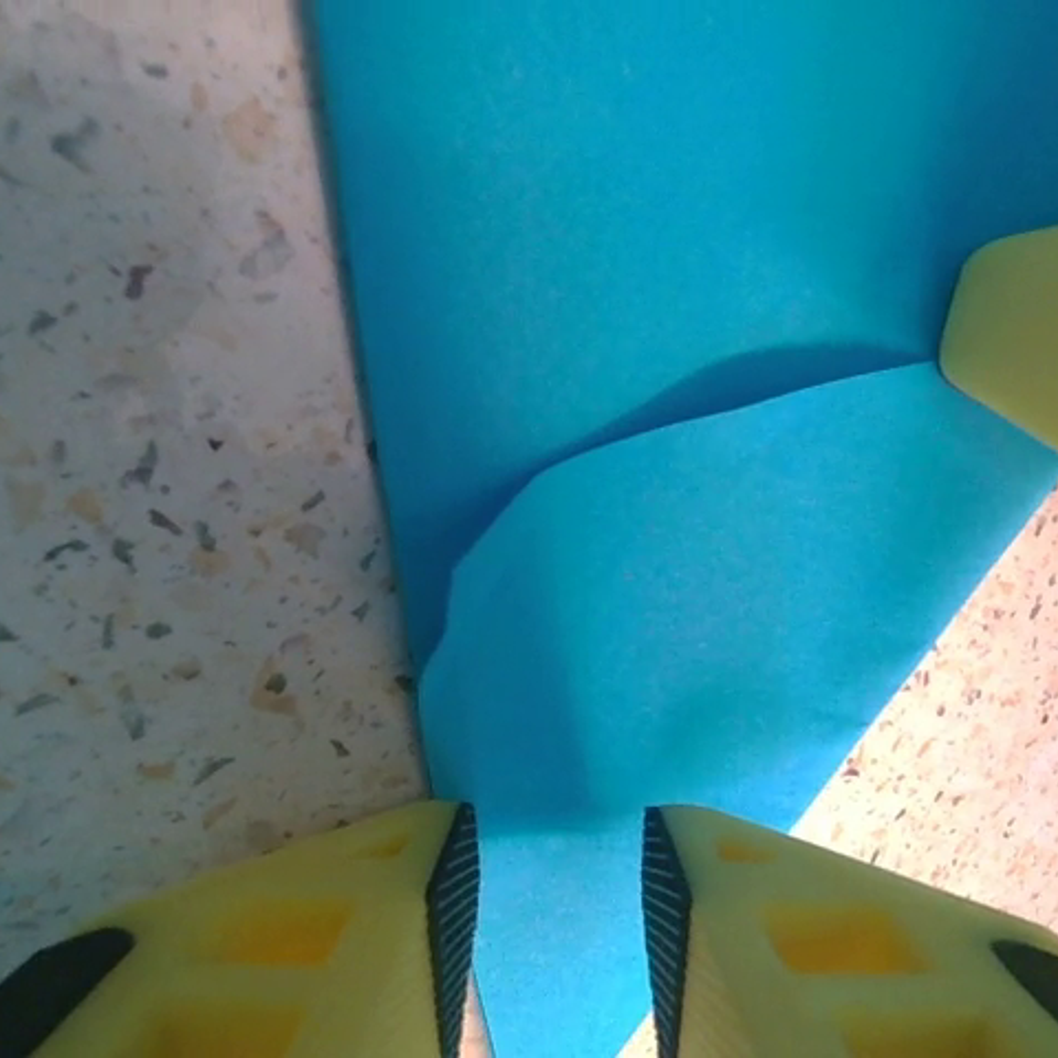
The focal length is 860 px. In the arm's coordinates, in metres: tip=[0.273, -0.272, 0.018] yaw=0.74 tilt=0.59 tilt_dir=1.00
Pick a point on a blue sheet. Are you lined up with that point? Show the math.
Blue sheet: pixel (629, 219)
Where the gripper would land: (528, 809)
Gap right in the picture ≈ 0.011 m
Gap up in the picture ≈ 0.064 m
Picture right, in the arm's axes = (cos(yaw), sin(yaw)) = (cos(0.74), sin(0.74)) = (0.738, 0.674)
Picture up, in the arm's axes = (-sin(yaw), cos(yaw)) = (-0.674, 0.738)
Move = gap right × picture right + gap up × picture up = 0.011 × (0.738, 0.674) + 0.064 × (-0.674, 0.738) = (-0.035, 0.055) m
Goal = tip + move = (0.273, -0.272) + (-0.035, 0.055) = (0.238, -0.217) m
Distance to move = √((-0.035)² + 0.055²) = 0.065 m
Lined up (within 0.02 m)? 0.065 ≥ 0.02, so no
